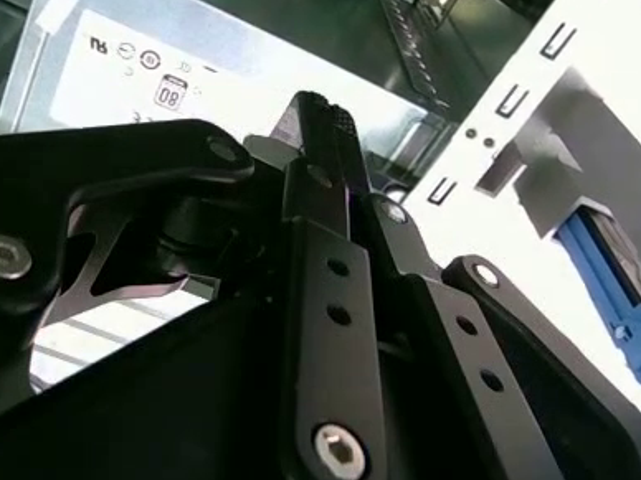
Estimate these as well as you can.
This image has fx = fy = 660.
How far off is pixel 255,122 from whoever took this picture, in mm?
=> It's about 220 millimetres away.
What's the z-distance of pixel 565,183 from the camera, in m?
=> About 0.397 metres.
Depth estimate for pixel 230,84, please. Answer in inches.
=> It's about 8.3 inches away.
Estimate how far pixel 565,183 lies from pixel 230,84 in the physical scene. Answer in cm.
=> Straight line: 25.5 centimetres.
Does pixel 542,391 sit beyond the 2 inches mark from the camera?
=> yes
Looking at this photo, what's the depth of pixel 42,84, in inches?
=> I'd say 8.2 inches.
